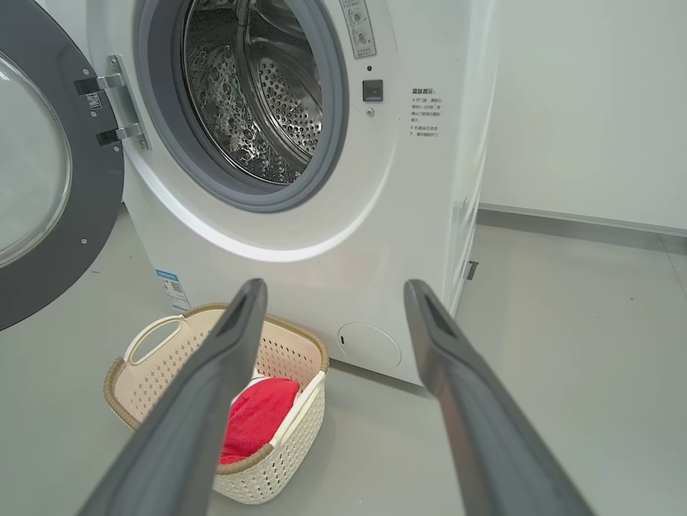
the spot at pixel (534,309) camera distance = 30.5 inches
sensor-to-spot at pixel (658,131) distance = 31.1 inches
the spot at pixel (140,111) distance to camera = 21.3 inches
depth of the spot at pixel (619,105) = 31.3 inches
